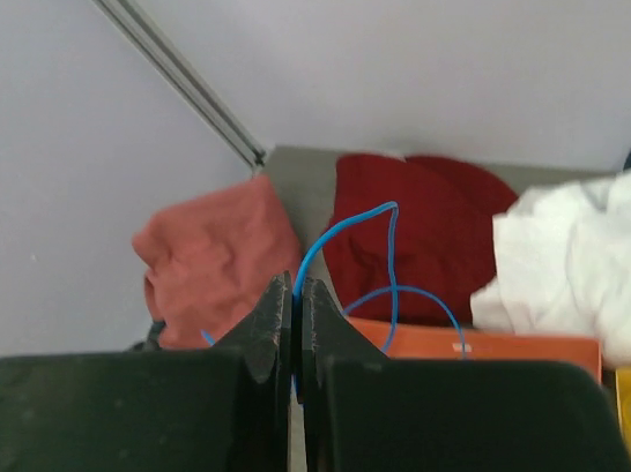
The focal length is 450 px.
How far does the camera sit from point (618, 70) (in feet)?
1.048

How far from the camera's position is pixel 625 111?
13.53 inches

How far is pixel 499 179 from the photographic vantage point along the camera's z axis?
450mm

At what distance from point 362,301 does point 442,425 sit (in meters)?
0.420

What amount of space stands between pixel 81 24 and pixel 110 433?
611 millimetres

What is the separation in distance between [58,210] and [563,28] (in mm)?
547

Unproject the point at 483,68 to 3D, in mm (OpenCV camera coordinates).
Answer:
(139, -139, 375)

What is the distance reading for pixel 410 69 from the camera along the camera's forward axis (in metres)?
0.416

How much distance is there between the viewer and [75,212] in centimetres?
55.6

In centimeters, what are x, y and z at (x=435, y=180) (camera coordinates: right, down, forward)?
(11.7, -5.4, 44.3)

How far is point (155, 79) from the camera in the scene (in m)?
0.596

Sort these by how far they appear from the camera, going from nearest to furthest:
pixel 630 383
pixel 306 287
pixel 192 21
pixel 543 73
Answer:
pixel 306 287 → pixel 630 383 → pixel 543 73 → pixel 192 21

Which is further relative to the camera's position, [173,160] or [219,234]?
[173,160]

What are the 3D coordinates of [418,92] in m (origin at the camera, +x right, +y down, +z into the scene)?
(0.100, -0.138, 0.437)

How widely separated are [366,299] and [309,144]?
0.902 ft

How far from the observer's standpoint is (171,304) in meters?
0.453

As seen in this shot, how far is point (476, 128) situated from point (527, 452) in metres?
0.452

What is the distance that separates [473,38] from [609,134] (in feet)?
0.454

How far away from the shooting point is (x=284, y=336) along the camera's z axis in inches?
3.65

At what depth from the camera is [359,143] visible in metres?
0.571

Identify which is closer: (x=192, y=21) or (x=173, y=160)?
(x=192, y=21)

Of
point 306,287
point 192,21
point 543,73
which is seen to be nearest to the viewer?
point 306,287

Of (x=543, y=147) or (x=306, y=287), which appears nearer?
(x=306, y=287)
